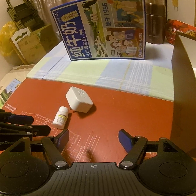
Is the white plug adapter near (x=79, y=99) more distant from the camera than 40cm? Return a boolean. false
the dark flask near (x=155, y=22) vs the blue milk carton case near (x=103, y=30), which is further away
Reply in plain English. Between the dark flask near (x=155, y=22) and the blue milk carton case near (x=103, y=30), the more distant from the lens is the dark flask.
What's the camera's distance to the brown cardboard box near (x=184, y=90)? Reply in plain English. The brown cardboard box near (x=184, y=90) lies at roughly 16.2cm from the camera.
